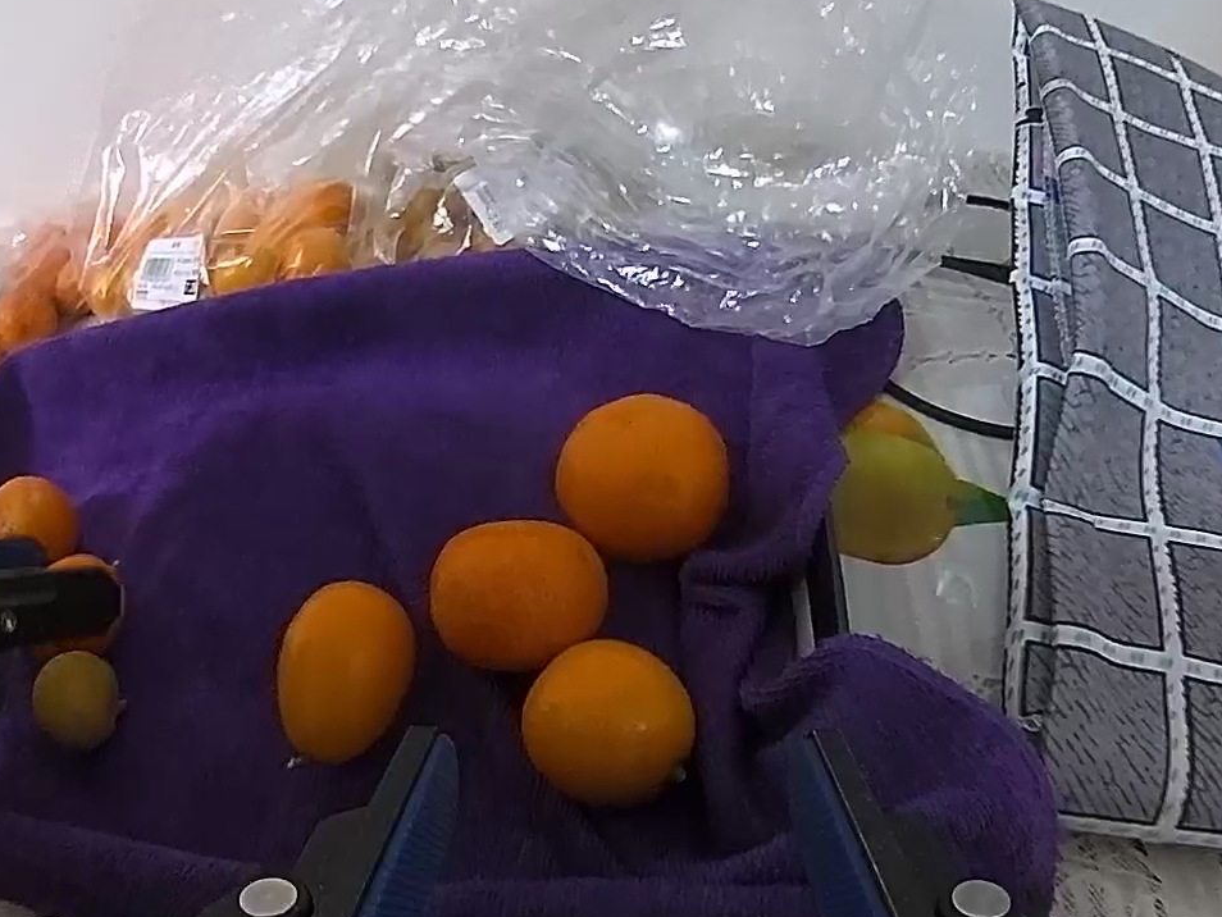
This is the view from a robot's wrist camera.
The orange at (647, 462) has a width of 4.1 centimeters.
